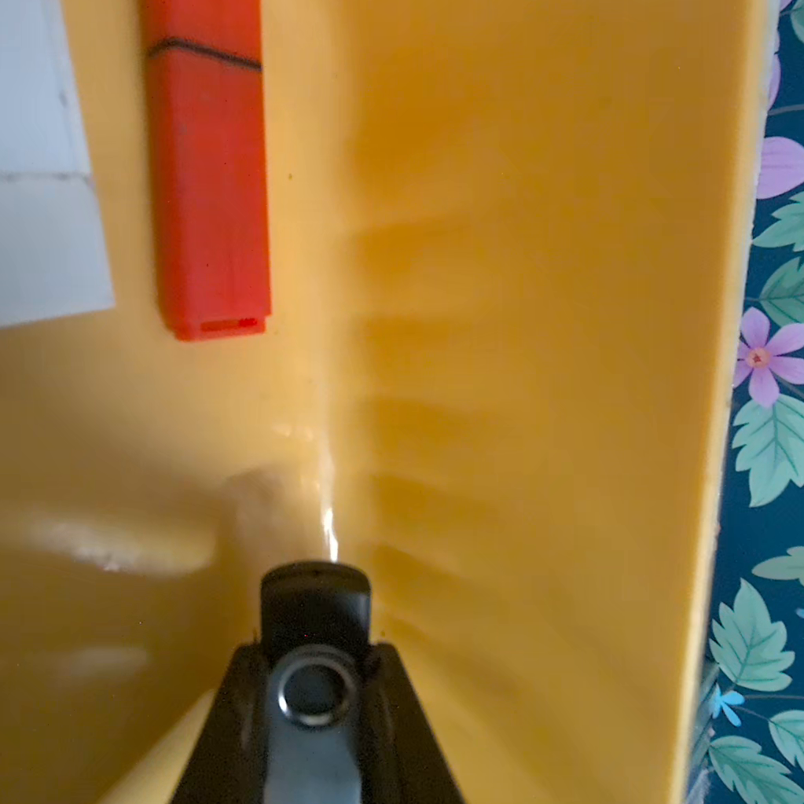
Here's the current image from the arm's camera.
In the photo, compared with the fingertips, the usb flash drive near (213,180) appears higher.
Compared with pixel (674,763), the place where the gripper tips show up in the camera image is higher.
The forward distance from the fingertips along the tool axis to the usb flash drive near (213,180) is 23 millimeters.
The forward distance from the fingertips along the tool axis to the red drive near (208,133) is 24 millimeters.
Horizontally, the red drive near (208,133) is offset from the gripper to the left.
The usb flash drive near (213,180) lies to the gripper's left.
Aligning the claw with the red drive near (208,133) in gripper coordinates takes 18 millimeters left and 82 millimeters up.
